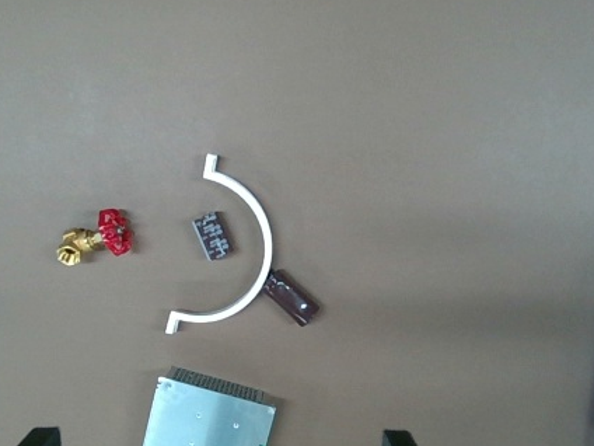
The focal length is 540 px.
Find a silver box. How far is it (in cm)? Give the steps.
Location: (209, 422)
Endpoints: (151, 410), (266, 441)
Span in pixels = sqrt((266 - 151)**2 + (441 - 410)**2) = 119 px
Physical span ~ 12.8 cm
Depth = focal length * physical span / span in pixels = 540 * 12.8 / 119 = 58.1 cm
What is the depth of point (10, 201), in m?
0.603
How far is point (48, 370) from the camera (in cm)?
62.9
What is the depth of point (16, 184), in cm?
60.0
